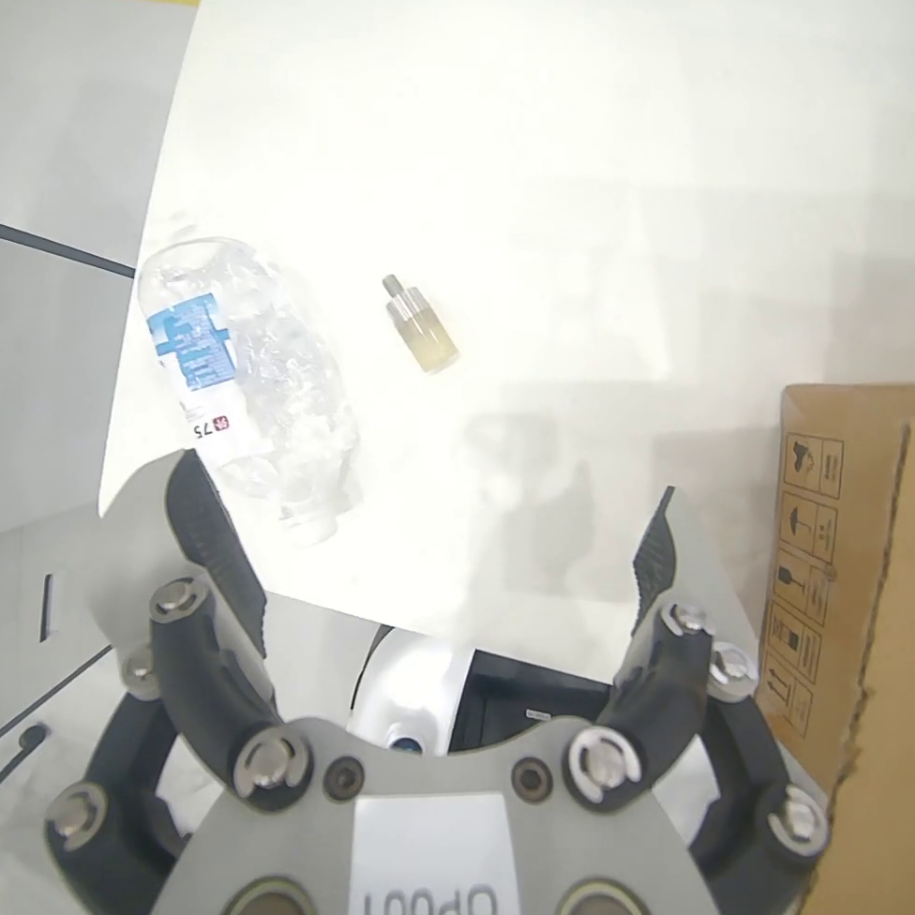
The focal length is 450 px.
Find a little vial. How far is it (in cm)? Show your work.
Position in the image: (422, 332)
Opposite edges: (386, 276), (445, 367)
Apparent span = √((445 - 386)² + (367 - 276)²) = 108 px
True span ≈ 6.5 cm
Depth = focal length · true span / apparent span = 450 · 6.5 / 108 = 27.1 cm
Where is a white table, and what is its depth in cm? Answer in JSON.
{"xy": [535, 166], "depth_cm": 26.8}
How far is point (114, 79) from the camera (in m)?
0.800
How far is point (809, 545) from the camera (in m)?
0.262
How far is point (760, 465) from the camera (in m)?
0.293
